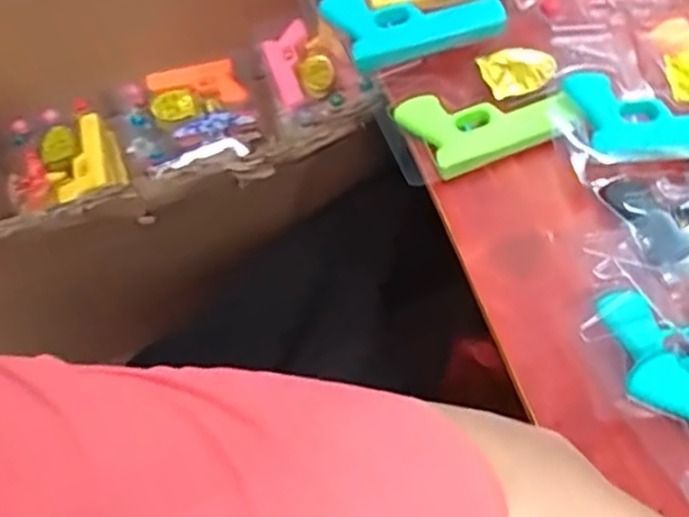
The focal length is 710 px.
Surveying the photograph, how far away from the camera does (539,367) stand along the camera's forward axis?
39.5cm

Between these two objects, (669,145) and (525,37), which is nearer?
(669,145)

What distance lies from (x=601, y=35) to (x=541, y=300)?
0.647 feet

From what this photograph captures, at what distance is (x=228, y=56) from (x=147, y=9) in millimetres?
117

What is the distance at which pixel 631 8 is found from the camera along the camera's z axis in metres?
0.466

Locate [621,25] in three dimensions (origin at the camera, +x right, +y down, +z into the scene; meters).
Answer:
(0.196, -0.165, 0.473)

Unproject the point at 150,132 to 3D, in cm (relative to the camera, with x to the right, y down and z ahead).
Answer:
(-24.5, -16.6, 100.5)

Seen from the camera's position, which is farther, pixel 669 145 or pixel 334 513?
pixel 669 145

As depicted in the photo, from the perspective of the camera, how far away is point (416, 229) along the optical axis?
0.578m

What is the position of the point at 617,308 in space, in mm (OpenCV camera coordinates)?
(151, 28, 369)

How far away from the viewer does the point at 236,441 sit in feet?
0.617

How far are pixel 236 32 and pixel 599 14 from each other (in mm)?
639

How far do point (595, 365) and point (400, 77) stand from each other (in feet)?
0.803

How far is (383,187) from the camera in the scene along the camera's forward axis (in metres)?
0.648

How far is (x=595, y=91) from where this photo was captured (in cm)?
43.2

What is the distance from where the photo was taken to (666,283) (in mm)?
376

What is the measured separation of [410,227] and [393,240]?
0.019 metres

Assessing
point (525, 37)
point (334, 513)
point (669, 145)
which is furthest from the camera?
point (525, 37)

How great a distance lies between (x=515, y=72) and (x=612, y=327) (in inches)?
7.72

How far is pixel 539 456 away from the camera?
0.748ft

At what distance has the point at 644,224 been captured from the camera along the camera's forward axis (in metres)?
0.379

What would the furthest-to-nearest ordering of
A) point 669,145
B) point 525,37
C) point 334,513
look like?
point 525,37 → point 669,145 → point 334,513
